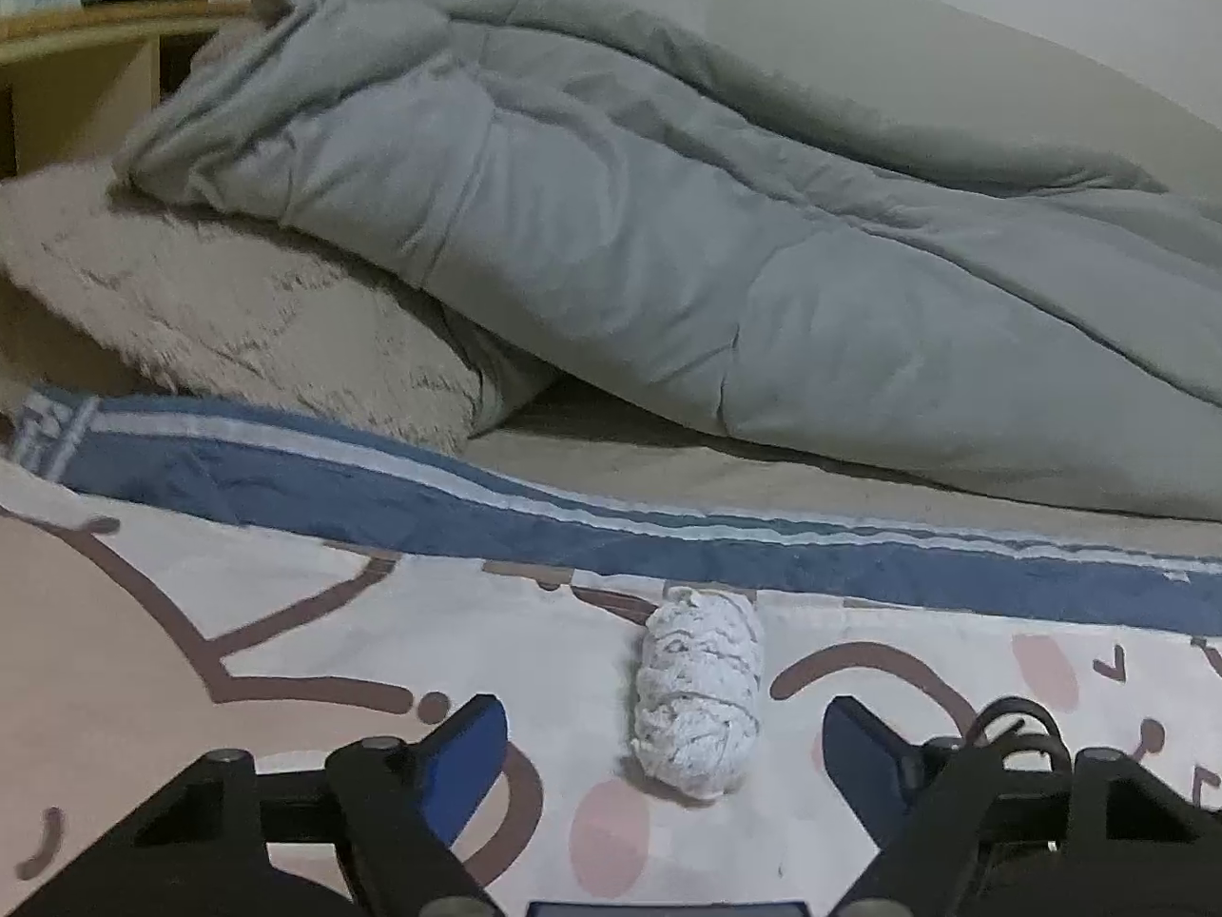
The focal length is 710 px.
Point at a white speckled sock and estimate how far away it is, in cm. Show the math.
Pixel: (696, 719)
Edge pixels: (637, 690), (761, 698)
Span in the image = √((761 - 637)² + (698 - 690)²) = 124 px
Real span ≈ 4.6 cm
Distance from the camera = focal length × real span / span in the image = 710 × 4.6 / 124 = 26.3 cm
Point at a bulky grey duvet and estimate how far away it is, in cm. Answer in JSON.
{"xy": [760, 260], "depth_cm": 43.9}
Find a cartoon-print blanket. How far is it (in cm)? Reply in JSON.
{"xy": [84, 641], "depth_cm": 22.9}
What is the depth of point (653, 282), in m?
0.40
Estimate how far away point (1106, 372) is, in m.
0.46
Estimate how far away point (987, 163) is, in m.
0.65
